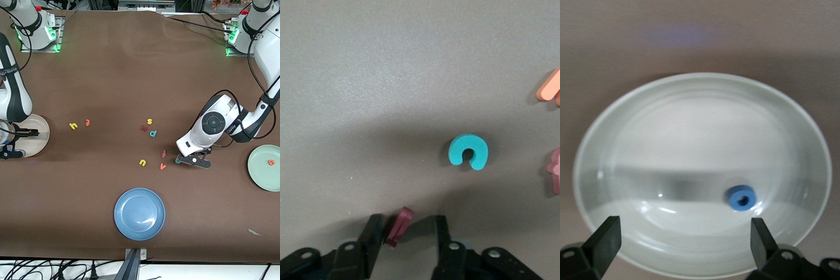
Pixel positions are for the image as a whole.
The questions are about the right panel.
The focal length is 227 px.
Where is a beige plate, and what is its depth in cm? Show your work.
Location: (689, 111)
Endpoints: (573, 176), (831, 176)
Size in the image = 831 - 573 = 258 px
Real size ≈ 19.1 cm
Distance from the camera = focal length · real size / size in the image = 227 · 19.1 / 258 = 16.8 cm
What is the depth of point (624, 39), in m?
0.148
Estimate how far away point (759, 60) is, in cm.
15.5
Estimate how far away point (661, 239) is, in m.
0.221
